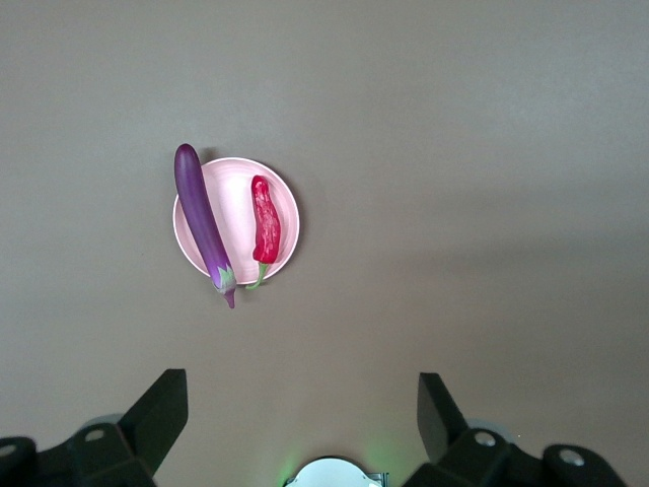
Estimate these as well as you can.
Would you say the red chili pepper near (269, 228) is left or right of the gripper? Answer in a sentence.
To bring the tool in line with the red chili pepper near (269, 228), nudge it left.

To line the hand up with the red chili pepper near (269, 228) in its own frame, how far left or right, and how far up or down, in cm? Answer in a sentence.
In gripper coordinates, pointing the fingers straight at the red chili pepper near (269, 228) calls for a shift of 7.8 cm left and 5.3 cm up.

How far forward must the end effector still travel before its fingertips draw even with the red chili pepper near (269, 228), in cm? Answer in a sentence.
Projected onto the approach axis, the distance from the fingertips to the red chili pepper near (269, 228) comes to 43.2 cm.

